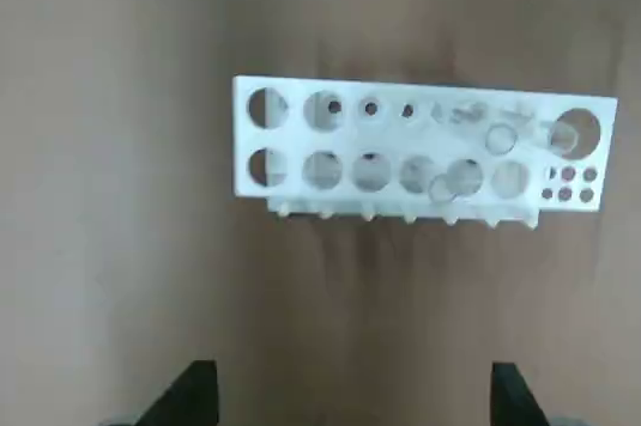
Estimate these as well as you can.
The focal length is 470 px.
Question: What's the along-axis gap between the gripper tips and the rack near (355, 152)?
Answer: 0.125 m.

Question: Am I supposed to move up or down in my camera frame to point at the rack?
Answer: Up.

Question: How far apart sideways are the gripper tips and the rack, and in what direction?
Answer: Left by 0.009 m.

